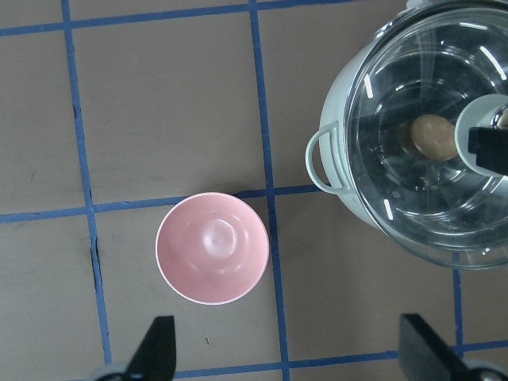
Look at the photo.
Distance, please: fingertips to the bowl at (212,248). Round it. Close to 33 centimeters.
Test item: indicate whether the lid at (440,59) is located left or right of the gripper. Right, that's it.
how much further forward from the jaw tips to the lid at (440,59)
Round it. I'd say 27 centimeters.
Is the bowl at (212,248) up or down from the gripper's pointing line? It's down.
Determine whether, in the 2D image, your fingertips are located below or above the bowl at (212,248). The fingertips appear below the bowl at (212,248) in the 2D image.
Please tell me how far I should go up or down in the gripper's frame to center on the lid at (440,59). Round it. The gripper should go 18 centimeters up.
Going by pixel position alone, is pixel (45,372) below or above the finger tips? In the photo, pixel (45,372) is below the finger tips.
